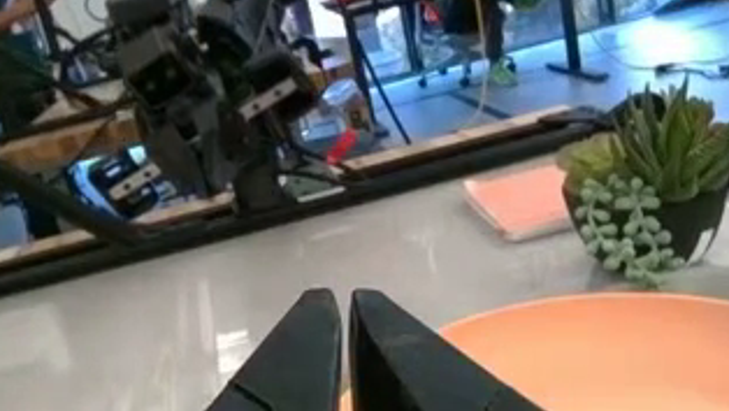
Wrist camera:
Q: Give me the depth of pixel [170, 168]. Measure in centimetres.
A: 55.9cm
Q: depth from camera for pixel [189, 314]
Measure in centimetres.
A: 59.8cm
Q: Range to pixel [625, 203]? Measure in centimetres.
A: 47.7cm
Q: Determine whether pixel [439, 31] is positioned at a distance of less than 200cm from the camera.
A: no
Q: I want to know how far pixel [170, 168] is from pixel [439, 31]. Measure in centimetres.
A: 354.9cm
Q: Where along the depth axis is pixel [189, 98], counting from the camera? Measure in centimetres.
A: 56.8cm
